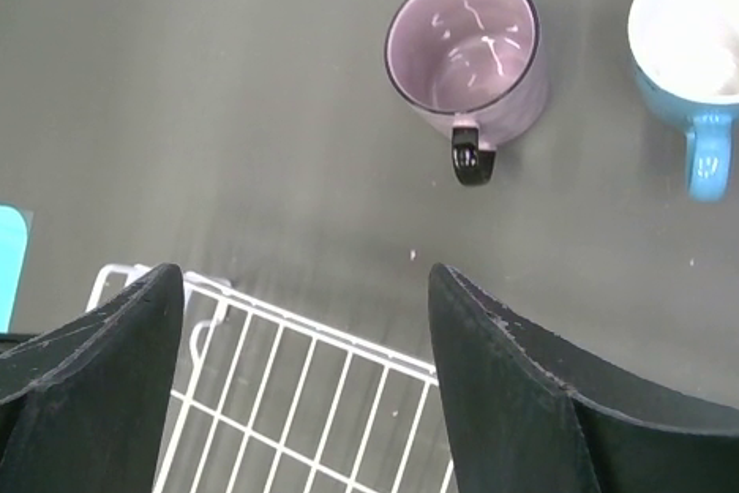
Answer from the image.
<question>What forward distance along the gripper's axis separates the fingertips from the mauve mug @ (466, 65), in meters? Answer in JSON.</question>
<answer>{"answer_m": 0.270}</answer>
<question>What forward distance along the gripper's axis separates the fingertips from the dish rack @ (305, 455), in meters? Answer in JSON.</question>
<answer>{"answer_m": 0.057}</answer>
<question>How far left or right of the fingertips is the mauve mug @ (466, 65), in meters? Answer in JSON. Positive means left.</question>
<answer>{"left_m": -0.108}</answer>
